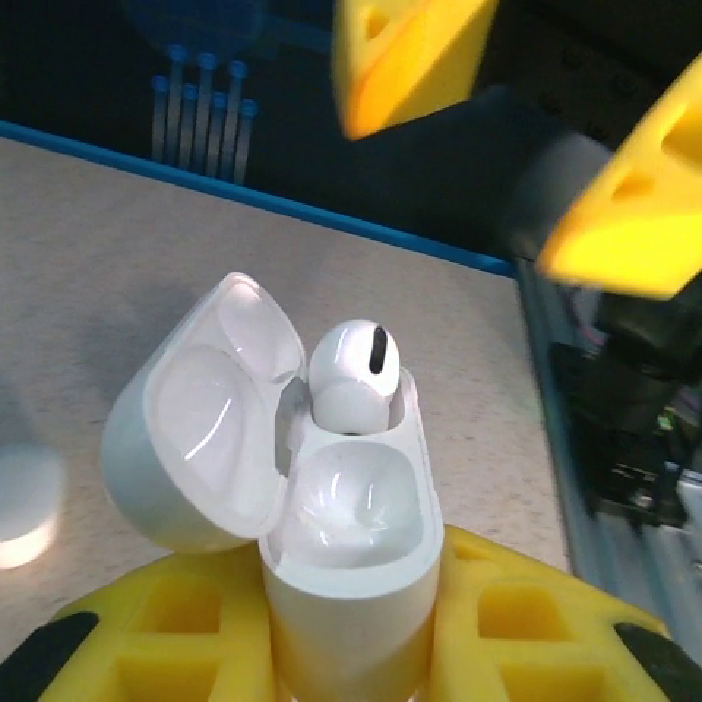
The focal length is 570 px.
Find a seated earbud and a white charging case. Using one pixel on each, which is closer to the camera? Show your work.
Seated earbud: at (354, 361), depth ≈ 8.9 cm
White charging case: at (218, 461), depth ≈ 6.2 cm
Comparison: 6.2 < 8.9
Closer: white charging case
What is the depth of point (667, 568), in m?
0.339
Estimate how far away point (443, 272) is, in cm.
62.5
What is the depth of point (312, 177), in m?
0.711
